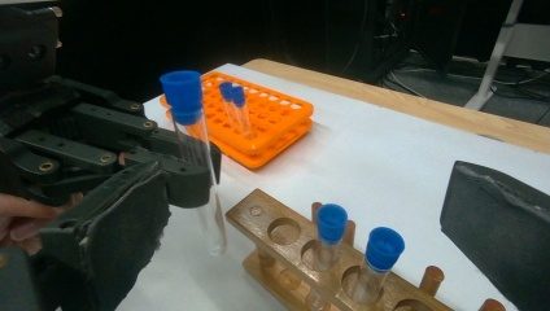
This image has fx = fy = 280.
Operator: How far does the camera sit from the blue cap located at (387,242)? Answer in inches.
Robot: 5.5
